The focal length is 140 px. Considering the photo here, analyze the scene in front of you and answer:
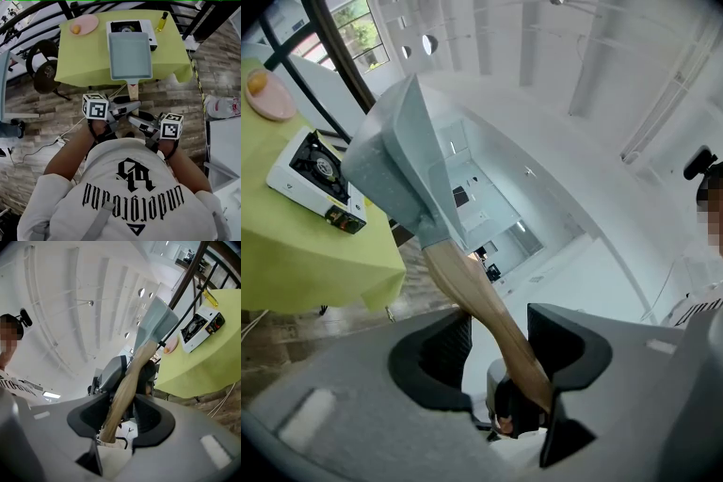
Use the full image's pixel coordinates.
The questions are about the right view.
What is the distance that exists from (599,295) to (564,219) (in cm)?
258.8

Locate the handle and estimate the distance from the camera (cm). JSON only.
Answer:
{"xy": [474, 303], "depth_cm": 7.9}

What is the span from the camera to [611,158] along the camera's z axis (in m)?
1.386

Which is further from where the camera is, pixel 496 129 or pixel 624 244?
pixel 496 129

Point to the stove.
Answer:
[317,173]

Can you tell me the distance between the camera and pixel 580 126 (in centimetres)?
161.4

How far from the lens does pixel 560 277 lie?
3.818ft

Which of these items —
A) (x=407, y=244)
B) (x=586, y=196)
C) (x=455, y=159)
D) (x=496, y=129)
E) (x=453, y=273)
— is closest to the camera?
(x=453, y=273)

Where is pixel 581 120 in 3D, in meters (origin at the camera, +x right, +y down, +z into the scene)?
(1.670, -2.085, 1.643)

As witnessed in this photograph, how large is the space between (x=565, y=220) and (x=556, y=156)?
2.113 meters

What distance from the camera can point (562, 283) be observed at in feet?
3.756

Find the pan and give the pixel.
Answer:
(397,159)

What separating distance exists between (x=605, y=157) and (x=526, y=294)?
217.7cm

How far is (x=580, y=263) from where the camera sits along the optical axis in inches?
45.85

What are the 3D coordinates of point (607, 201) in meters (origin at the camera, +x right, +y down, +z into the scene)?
(1.420, -0.448, 1.238)

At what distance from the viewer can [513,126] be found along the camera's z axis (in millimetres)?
1729

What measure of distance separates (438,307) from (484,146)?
13.636ft

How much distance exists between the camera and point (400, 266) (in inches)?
24.91

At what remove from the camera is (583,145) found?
4.948ft
